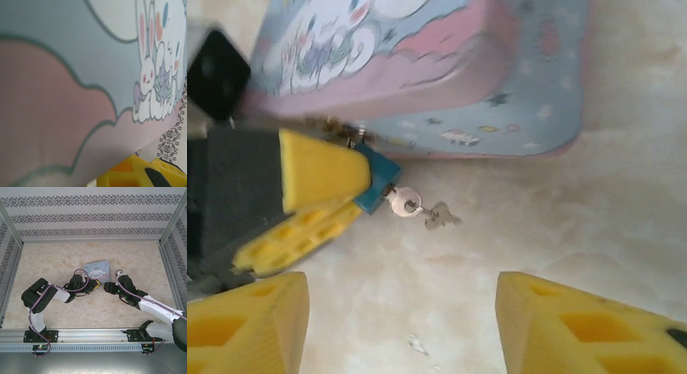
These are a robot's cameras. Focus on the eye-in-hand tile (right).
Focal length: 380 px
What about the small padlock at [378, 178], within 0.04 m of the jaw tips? no
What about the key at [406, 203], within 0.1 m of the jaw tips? yes
